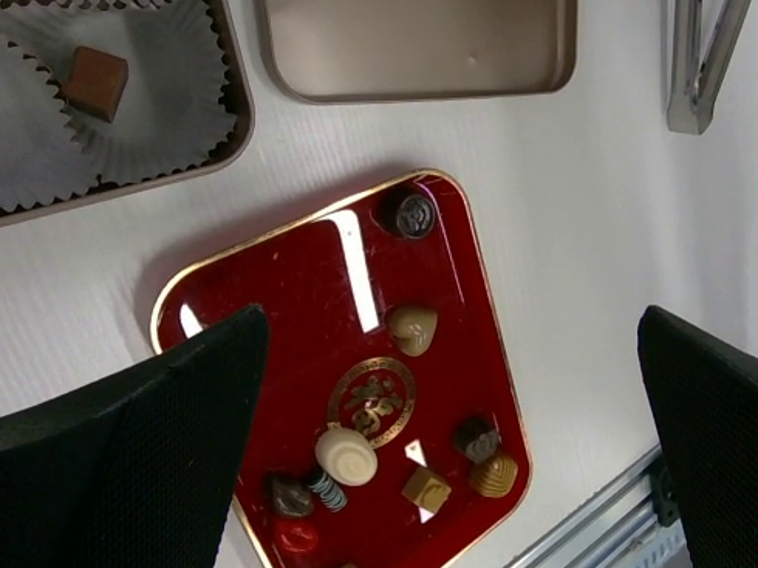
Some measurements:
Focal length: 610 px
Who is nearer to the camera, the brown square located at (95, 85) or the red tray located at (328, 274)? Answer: brown square
